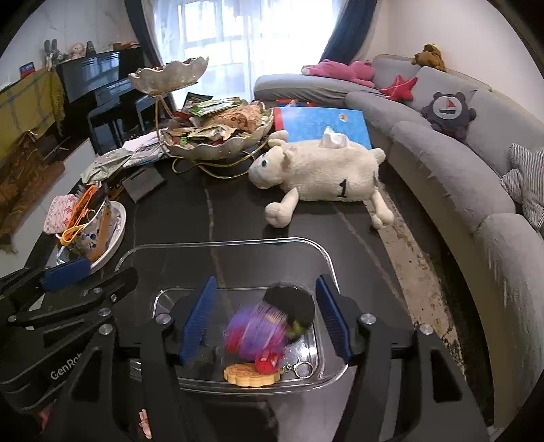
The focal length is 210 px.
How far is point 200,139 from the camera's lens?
0.394 meters

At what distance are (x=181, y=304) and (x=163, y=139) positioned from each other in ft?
1.504

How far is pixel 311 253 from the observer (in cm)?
21.7

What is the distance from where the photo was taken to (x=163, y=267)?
0.242m

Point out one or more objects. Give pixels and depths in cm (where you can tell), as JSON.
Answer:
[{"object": "grey sofa", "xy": [459, 176]}, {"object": "cookie-shaped keychain", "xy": [250, 374], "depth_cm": 15.6}, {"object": "white plush sheep", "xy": [319, 176], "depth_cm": 36.0}]

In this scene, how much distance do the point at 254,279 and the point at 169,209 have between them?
24.6cm

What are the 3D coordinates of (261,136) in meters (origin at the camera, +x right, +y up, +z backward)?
(-0.011, 0.184, -0.427)

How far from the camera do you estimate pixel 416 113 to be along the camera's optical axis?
1042 millimetres

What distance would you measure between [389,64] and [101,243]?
2.531m

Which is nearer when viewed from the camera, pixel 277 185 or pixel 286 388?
pixel 286 388

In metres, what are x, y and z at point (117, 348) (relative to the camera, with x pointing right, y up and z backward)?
(-0.056, -0.047, -0.052)

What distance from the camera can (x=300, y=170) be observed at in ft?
1.181

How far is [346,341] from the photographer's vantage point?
61mm

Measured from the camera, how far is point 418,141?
0.693 meters

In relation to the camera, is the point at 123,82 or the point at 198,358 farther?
the point at 123,82

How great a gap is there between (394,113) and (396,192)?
468 millimetres

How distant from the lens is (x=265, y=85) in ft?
4.987

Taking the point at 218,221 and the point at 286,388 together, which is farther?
the point at 218,221
